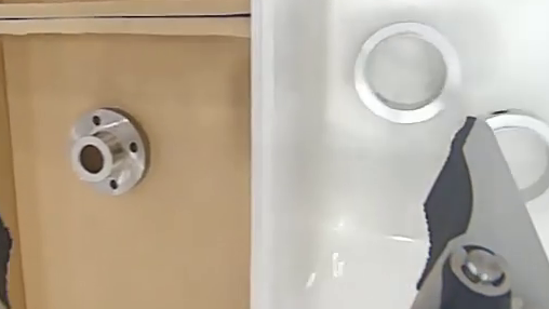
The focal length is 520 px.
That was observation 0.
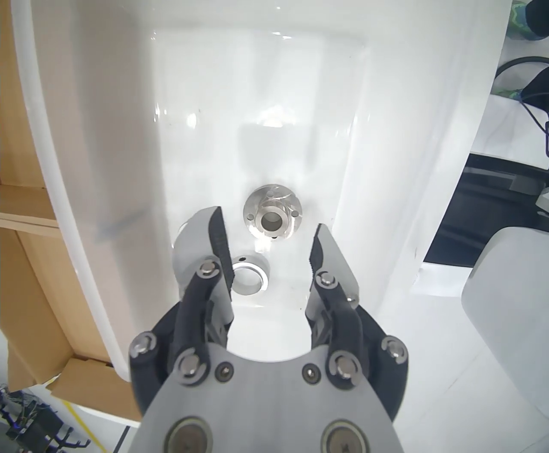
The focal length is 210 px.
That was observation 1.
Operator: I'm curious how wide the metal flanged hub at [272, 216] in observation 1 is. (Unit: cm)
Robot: 5.5 cm.
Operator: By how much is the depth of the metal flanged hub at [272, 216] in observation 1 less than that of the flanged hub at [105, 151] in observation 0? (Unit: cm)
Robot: 12.1 cm.
